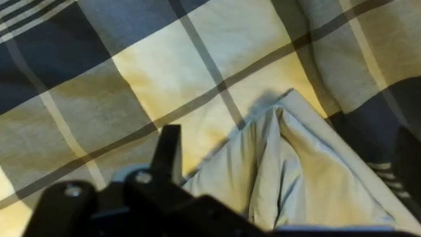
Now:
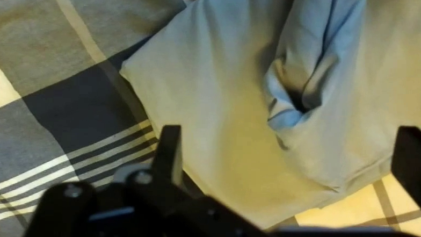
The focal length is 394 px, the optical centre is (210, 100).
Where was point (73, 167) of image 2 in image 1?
out of view
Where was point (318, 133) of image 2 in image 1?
out of view
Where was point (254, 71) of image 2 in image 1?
hidden
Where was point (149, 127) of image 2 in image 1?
out of view
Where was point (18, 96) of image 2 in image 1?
out of view
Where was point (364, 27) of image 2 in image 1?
[309, 190]
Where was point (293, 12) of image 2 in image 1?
[256, 185]
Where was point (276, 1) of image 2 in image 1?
[246, 176]
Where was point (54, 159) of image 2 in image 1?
out of view
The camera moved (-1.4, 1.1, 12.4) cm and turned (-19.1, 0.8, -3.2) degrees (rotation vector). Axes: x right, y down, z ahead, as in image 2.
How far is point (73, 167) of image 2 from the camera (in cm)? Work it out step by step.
Same point in image 1: out of view, so can't triangulate
Depth ≈ 34.7 cm
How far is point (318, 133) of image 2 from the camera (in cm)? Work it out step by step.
Same point in image 1: out of view, so can't triangulate
Depth ≈ 23.8 cm
